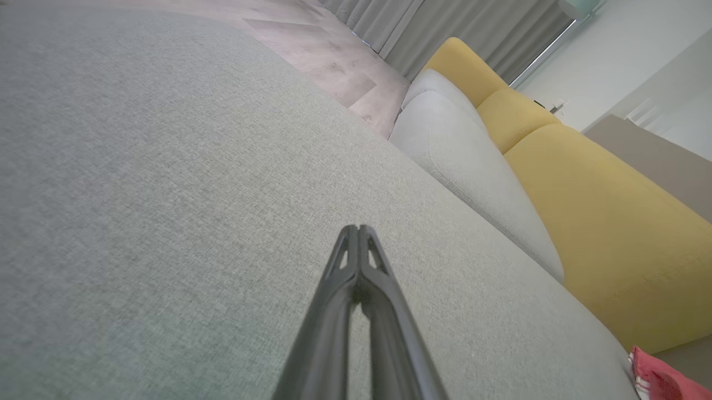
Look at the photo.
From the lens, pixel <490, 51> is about 298.7 cm away.
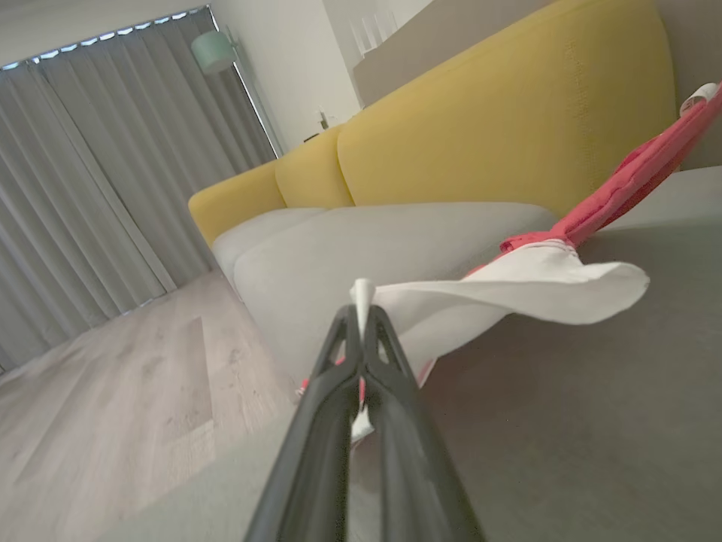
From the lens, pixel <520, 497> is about 18.5 cm away.
